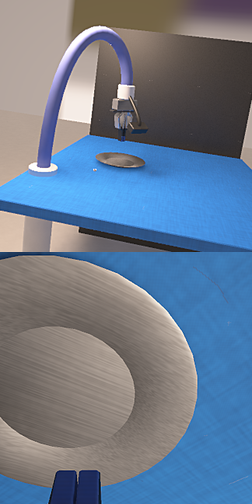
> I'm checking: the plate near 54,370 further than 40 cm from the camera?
No.
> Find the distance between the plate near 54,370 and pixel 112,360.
About 4.2 cm.
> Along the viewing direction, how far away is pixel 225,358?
About 17.9 cm.
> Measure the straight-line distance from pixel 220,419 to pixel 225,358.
About 5.8 cm.
